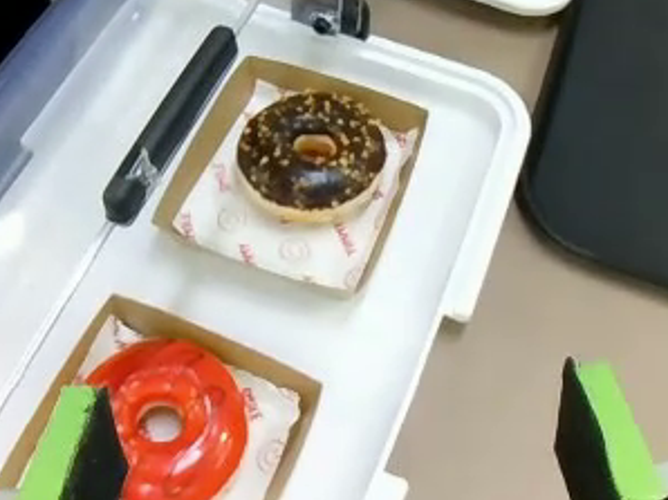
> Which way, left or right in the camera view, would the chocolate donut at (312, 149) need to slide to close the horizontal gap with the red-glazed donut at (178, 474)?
left
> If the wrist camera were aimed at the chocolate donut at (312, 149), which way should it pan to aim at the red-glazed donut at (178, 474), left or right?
left
